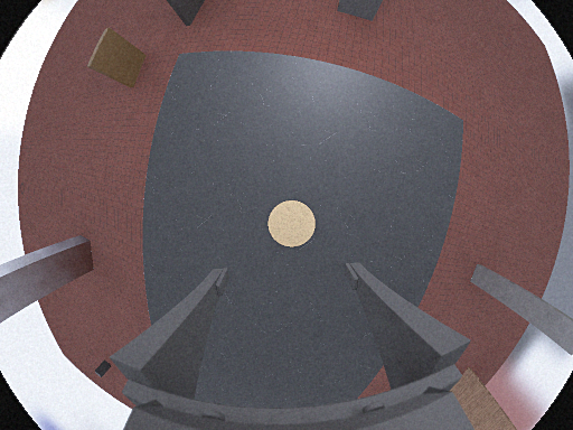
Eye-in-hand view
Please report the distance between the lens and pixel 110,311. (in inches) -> Approximately 48.8 inches.
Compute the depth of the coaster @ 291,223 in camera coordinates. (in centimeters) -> 39.3 centimeters.
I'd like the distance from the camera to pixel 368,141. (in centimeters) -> Depth: 36.5 centimeters.
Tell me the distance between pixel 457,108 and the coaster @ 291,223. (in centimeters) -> Just about 144.2 centimeters.
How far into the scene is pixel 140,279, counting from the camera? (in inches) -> Close to 45.1 inches.
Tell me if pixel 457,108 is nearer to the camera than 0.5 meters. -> nope
